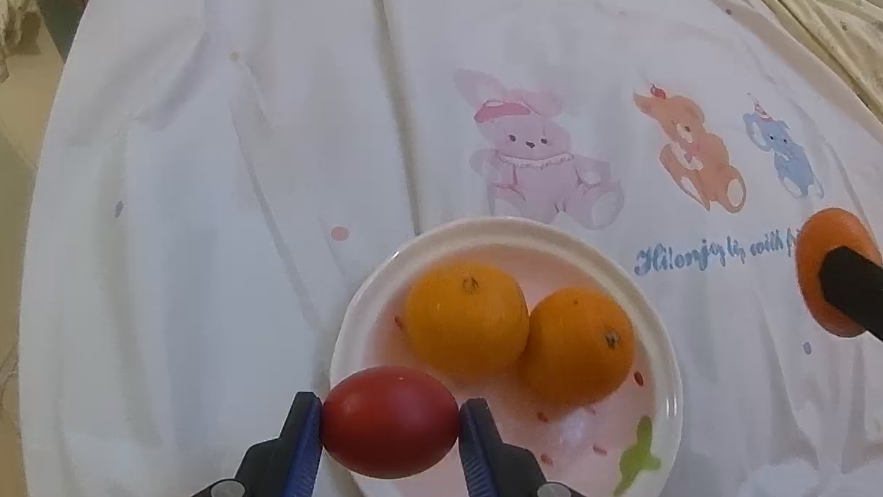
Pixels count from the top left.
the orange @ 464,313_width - 2.4 in
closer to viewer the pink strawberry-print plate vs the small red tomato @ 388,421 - the small red tomato
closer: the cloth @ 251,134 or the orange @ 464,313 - the orange
